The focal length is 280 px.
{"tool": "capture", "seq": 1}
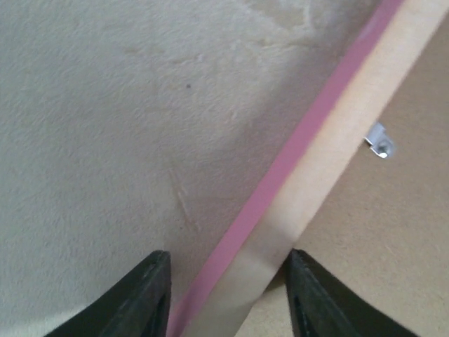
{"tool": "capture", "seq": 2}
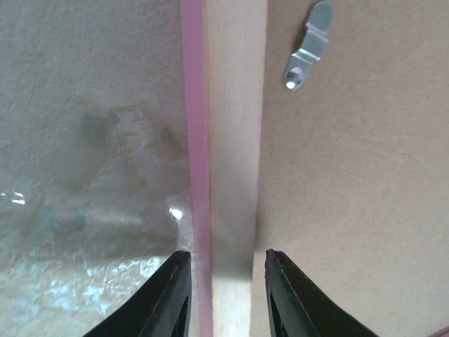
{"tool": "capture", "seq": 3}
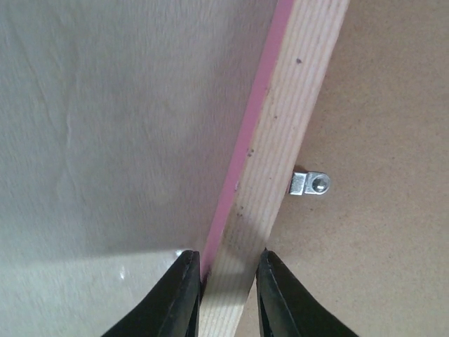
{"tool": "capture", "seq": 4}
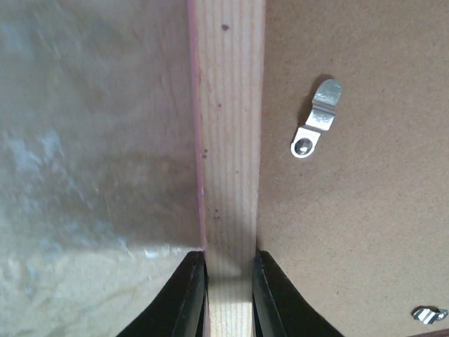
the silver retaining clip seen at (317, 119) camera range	8.3 cm
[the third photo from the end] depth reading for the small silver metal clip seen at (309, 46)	8.1 cm
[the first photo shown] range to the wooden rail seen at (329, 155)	8.8 cm
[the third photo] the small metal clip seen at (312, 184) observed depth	9.2 cm
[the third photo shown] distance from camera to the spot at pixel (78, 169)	9.3 cm
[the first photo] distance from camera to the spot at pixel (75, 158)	9.1 cm
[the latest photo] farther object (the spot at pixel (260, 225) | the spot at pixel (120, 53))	the spot at pixel (260, 225)
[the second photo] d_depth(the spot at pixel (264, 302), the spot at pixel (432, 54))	3.3 cm
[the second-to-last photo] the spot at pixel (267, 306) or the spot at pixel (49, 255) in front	the spot at pixel (267, 306)
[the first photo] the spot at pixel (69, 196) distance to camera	9.1 cm
